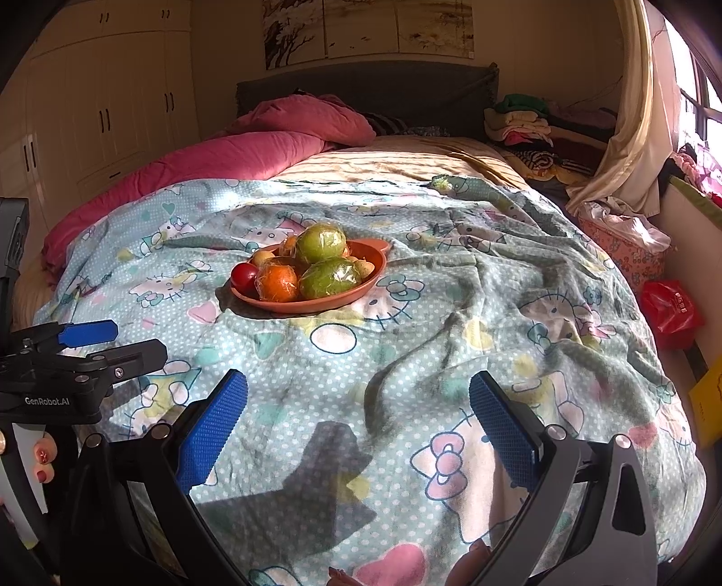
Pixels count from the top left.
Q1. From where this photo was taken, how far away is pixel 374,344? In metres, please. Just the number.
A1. 0.214

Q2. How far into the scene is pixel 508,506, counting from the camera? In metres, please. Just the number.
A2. 0.103

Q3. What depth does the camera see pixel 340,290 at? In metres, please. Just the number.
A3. 0.225

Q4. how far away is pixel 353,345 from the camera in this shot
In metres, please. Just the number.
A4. 0.213

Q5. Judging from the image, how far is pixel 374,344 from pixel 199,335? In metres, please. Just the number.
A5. 0.157

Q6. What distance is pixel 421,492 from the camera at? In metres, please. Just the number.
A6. 0.118

